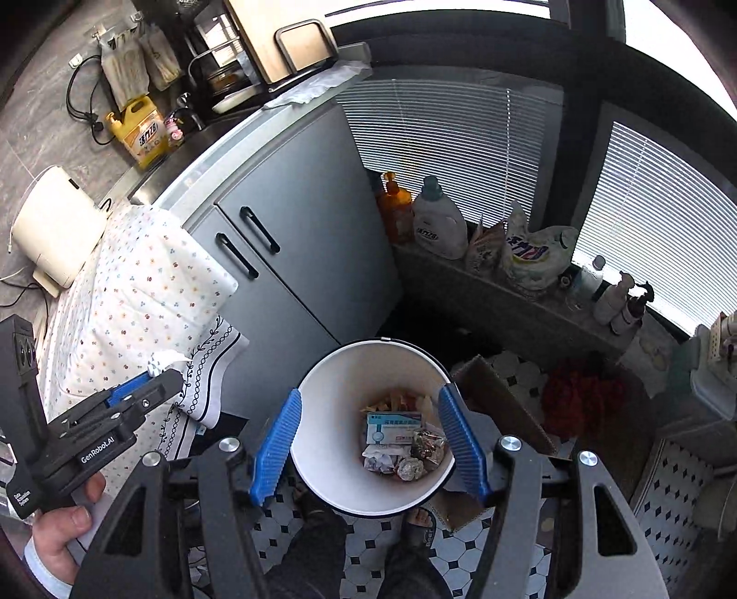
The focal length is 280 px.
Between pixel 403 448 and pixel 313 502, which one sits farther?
pixel 313 502

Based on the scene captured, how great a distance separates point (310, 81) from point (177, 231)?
1.269ft

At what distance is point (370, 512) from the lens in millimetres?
285

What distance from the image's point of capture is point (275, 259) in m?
0.534

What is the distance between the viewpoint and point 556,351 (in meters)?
0.765

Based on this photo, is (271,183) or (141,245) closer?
(141,245)

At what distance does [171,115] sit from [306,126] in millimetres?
370

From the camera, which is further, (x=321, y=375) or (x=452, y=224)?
(x=452, y=224)

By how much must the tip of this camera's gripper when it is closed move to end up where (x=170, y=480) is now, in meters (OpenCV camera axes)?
(-0.059, 0.012, -0.072)

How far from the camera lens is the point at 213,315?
0.441m

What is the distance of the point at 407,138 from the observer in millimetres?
626

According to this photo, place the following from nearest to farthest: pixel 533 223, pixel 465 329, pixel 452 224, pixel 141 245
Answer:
pixel 141 245, pixel 533 223, pixel 452 224, pixel 465 329

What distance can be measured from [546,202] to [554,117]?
221 millimetres

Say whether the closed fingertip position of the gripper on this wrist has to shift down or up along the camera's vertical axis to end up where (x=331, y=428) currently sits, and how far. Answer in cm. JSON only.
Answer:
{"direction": "down", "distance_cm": 15.6}

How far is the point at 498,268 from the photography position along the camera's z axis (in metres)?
0.709

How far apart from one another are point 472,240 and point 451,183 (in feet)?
0.542

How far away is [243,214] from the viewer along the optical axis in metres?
0.424

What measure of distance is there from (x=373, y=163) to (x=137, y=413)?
33.02 inches

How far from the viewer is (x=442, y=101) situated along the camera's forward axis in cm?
47.4

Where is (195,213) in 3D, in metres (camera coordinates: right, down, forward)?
(-0.263, -0.156, 0.352)

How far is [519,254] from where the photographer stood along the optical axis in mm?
586

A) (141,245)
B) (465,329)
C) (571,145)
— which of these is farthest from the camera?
(465,329)

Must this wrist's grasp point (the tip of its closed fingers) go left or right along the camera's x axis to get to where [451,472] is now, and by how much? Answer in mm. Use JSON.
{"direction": "right", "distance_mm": 94}

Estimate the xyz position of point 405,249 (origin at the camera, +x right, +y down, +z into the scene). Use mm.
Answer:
(114, -205, 848)

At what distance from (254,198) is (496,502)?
50.4 centimetres

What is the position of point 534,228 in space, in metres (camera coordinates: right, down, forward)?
(0.422, -0.223, 0.607)

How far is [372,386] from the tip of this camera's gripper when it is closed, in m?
0.381
